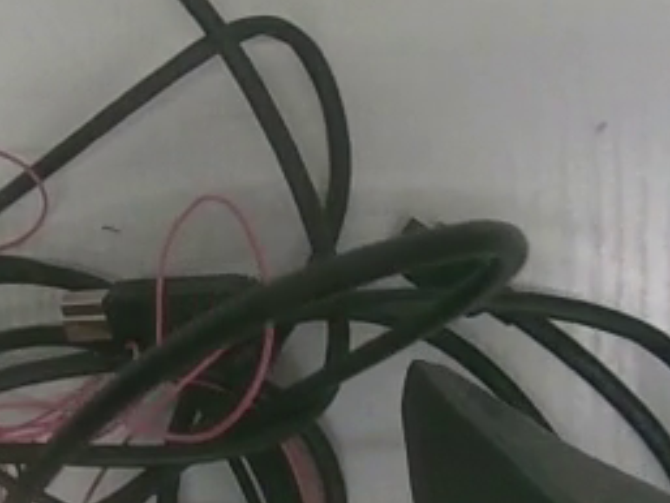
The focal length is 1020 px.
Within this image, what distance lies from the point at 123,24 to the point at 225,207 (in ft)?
0.182

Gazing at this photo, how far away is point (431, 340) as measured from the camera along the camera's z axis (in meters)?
0.250

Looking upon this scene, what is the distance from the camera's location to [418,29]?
256mm

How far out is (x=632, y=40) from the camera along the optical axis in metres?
0.252

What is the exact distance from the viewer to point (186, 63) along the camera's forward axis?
256mm

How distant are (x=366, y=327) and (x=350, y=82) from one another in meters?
0.061

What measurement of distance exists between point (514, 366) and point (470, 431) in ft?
0.441

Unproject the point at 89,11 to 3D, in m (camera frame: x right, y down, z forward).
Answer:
(-0.065, -0.064, 0.263)

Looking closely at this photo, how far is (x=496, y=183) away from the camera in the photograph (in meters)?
0.254

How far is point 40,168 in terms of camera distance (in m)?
0.258

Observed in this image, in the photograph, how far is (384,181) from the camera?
0.256 meters

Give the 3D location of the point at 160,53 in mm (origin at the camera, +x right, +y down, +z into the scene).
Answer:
(-45, -52, 261)

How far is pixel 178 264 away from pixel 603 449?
0.112 metres

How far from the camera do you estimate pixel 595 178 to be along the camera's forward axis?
0.825ft

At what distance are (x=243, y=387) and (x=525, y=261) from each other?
0.242ft

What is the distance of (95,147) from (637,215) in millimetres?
135

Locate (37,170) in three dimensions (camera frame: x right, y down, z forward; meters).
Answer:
(-0.078, -0.022, 0.258)

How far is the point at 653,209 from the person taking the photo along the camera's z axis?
0.250 m
